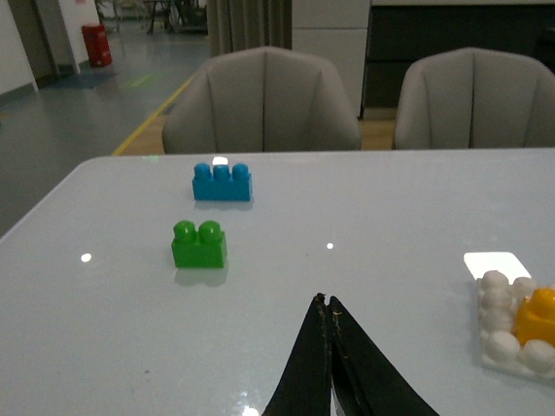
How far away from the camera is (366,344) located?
8.0 centimetres

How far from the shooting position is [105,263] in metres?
0.526

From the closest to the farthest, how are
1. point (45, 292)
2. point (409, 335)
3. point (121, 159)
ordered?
point (409, 335), point (45, 292), point (121, 159)

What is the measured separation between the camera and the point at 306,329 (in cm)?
8.4

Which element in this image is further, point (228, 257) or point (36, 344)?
point (228, 257)

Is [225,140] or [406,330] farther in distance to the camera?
[225,140]

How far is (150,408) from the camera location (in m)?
0.342

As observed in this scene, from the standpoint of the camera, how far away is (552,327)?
346 mm

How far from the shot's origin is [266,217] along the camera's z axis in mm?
615

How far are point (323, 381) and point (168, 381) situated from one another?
1.125ft

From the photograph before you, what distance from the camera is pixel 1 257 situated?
54.8cm

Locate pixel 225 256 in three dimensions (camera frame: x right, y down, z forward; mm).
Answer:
(-69, 65, 525)

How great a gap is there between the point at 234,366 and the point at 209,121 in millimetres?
687

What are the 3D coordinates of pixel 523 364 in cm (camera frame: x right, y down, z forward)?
(22.7, 14.4, 35.2)

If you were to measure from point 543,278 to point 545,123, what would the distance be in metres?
0.643

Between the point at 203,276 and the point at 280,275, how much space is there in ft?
0.322

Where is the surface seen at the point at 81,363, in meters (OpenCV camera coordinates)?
(-0.199, 0.157, 0.388)

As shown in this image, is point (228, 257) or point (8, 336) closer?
point (8, 336)

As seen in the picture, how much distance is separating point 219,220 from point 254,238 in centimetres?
7.9

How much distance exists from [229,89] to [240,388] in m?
0.738

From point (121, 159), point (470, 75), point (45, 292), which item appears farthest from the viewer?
point (470, 75)

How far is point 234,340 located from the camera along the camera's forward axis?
40.4cm

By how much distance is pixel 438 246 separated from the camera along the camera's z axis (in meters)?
0.541
